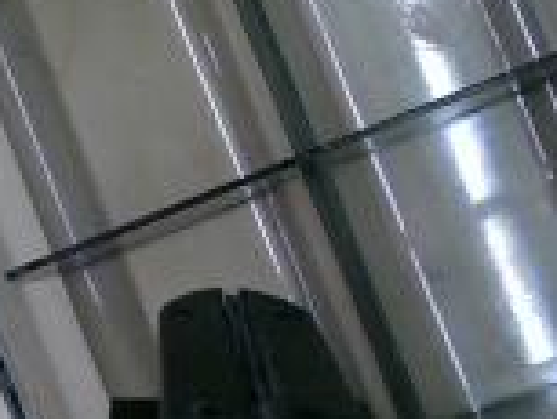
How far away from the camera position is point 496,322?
16.9 cm

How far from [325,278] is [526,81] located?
0.179 ft

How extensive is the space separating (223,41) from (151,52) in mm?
15

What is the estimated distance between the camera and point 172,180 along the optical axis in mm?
166

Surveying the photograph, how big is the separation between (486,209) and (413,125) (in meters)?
0.023

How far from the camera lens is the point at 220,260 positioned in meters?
0.166

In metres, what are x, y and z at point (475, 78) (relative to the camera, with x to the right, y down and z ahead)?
(0.039, -0.026, 0.173)

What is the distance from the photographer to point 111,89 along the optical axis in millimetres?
167

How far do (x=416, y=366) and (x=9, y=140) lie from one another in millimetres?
98

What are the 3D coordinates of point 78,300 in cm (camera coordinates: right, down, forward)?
(-4.2, 1.9, 16.3)

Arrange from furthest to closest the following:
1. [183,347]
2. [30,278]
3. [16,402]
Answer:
[30,278]
[16,402]
[183,347]

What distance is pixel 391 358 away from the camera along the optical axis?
0.545 ft

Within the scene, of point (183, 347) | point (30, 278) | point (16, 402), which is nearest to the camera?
point (183, 347)

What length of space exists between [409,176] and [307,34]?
0.118 feet

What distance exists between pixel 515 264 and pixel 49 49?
106 millimetres

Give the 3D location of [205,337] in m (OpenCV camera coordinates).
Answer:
(-0.009, 0.016, 0.097)

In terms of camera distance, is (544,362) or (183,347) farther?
(544,362)

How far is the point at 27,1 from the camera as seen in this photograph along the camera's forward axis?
0.167 metres

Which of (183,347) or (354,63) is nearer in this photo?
(183,347)

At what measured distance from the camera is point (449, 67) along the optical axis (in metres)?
0.172

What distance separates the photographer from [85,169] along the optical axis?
0.165 metres

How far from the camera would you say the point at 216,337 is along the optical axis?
0.097m

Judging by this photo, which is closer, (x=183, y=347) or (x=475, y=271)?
(x=183, y=347)
